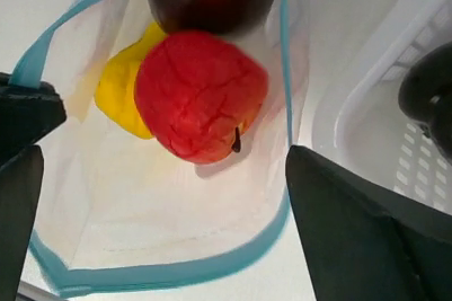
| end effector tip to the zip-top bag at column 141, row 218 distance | 227 millimetres. |
